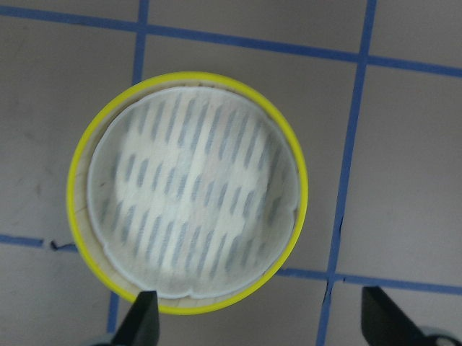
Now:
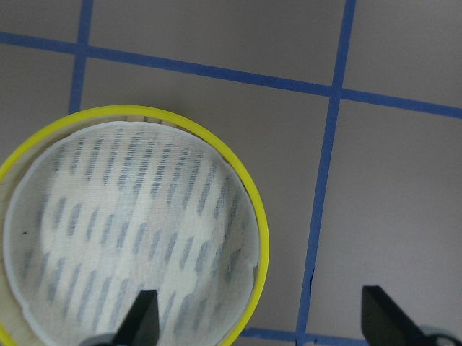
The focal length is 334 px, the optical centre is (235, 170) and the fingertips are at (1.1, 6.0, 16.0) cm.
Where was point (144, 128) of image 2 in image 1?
[199, 93]
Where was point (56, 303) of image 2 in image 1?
[129, 243]
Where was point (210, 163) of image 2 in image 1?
[255, 123]
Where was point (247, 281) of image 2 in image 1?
[287, 223]
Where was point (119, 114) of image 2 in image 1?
[180, 80]
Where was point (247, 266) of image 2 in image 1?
[287, 210]
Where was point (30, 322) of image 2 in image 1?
[109, 258]
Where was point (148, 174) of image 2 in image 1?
[203, 132]
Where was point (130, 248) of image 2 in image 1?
[188, 196]
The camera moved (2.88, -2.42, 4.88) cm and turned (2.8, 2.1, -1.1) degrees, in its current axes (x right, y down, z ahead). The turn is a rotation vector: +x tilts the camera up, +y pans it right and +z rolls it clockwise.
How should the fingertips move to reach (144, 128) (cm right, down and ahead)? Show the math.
In image 1: (199, 93)
Lens distortion: small
With the camera's turn undone = (199, 93) rotated by (-2.8, -2.1, 1.1) degrees = (188, 109)
Parallax in x = 188 - 144 = 44 px
Pixels from centre = 188 - 235 = -47 px
Depth = (focal length × move right - pixels from centre × move ahead) / parallax = (334 × 2.88 - (-47) × 4.88) / 44 = (961.92 - (-229.36)) / 44 = 1191.28 / 44 = 27.1 cm
Right of the camera = (x - centre x) × depth / focal length = (144 - 235) × 27.1 / 334 = -7.4 cm
Down from the camera = (y - centre y) × depth / focal length = (128 - 170) × 27.1 / 334 = -3.4 cm
From the fingertips = (right, down, depth) - fingertips = (-7.4, -3.4, 27.1) - (1.1, 6.0, 16.0) = (-8.5, -9.4, 11.1) cm
Between the fingers? no
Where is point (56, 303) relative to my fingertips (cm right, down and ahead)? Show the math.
In image 1: (129, 243)
Lens distortion: small
With the camera's turn undone = (129, 243) rotated by (-2.8, -2.1, 1.1) degrees = (112, 259)
Parallax in x = 112 - 56 = 56 px
Pixels from centre = 112 - 235 = -123 px
Depth = (focal length × move right - pixels from centre × move ahead) / parallax = (334 × 2.88 - (-123) × 4.88) / 56 = (961.92 - (-600.24)) / 56 = 1562.16 / 56 = 27.9 cm
Right of the camera = (x - centre x) × depth / focal length = (56 - 235) × 27.9 / 334 = -15.0 cm
Down from the camera = (y - centre y) × depth / focal length = (303 - 170) × 27.9 / 334 = 11.1 cm
From the fingertips = (right, down, depth) - fingertips = (-15.0, 11.1, 27.9) - (1.1, 6.0, 16.0) = (-16.1, 5.1, 11.9) cm
Between the fingers? no
